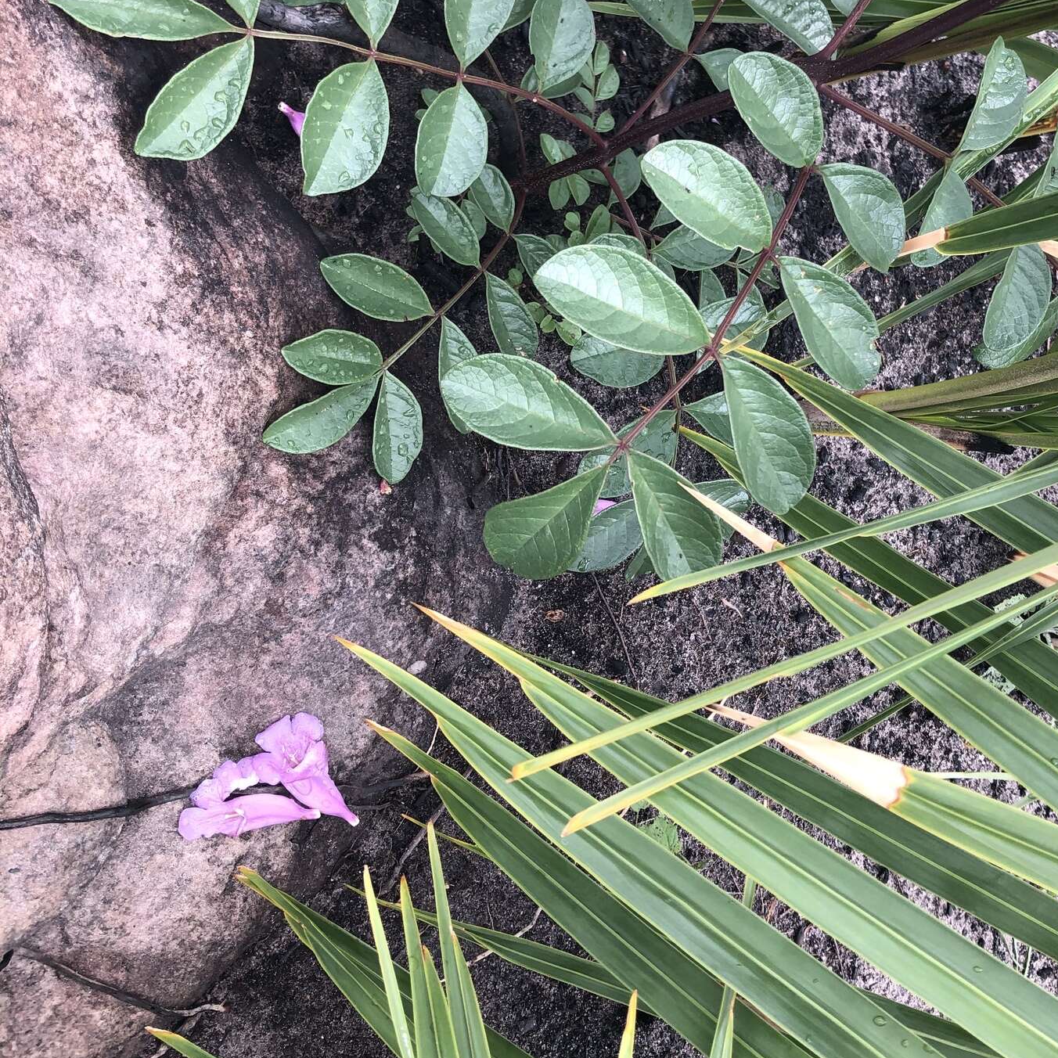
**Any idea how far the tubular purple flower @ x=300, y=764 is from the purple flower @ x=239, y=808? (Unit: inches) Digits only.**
1.1

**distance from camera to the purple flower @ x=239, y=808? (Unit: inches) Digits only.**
18.4

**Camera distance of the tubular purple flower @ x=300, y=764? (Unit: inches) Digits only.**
18.9

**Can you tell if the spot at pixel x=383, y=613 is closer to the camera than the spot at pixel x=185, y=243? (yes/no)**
no

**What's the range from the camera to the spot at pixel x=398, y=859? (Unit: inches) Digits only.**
20.7

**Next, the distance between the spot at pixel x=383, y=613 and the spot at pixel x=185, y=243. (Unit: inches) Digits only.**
6.7

